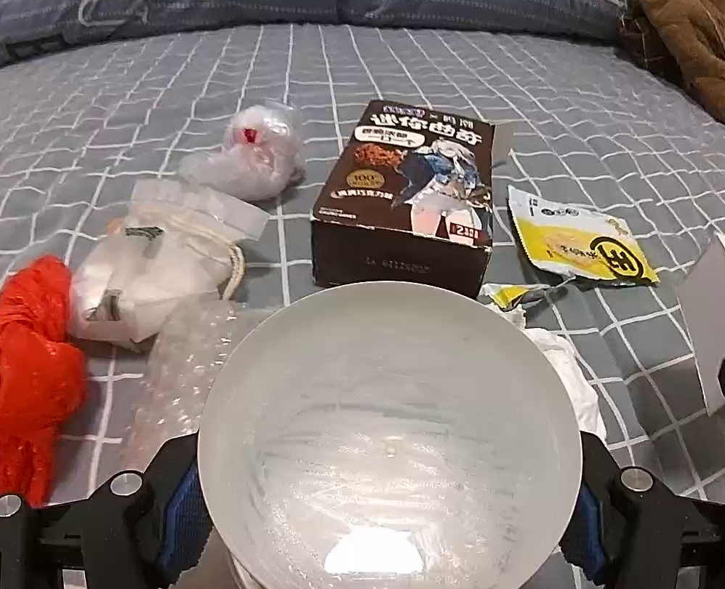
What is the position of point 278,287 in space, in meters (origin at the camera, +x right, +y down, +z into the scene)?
(-0.046, -0.004, 0.244)

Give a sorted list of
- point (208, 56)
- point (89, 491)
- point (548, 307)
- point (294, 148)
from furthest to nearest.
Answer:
point (208, 56) → point (294, 148) → point (548, 307) → point (89, 491)

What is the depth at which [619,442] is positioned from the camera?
0.180 m

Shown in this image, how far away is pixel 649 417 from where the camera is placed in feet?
0.632

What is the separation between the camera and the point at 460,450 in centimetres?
6.8

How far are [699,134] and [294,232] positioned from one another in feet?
1.931

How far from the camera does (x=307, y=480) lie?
6.5cm

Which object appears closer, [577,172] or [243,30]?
[577,172]

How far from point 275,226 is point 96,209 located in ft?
0.464

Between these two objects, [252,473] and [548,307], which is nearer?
[252,473]

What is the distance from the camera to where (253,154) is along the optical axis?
0.848 feet

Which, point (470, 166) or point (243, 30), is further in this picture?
point (243, 30)

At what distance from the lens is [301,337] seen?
0.262 feet

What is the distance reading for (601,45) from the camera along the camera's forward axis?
2.592 ft

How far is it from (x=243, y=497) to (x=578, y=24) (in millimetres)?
992

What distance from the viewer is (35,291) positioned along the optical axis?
6.83 inches

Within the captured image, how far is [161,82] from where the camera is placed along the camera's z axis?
0.471 metres

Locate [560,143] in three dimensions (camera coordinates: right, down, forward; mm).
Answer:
(190, -146, 385)

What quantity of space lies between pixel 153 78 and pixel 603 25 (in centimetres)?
86.7

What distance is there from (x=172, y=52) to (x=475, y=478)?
707 mm

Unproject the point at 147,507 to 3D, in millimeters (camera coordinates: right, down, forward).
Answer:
(-40, 39, 68)

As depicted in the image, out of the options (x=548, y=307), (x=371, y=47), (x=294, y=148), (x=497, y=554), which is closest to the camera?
(x=497, y=554)

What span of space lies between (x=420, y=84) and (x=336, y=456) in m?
0.501
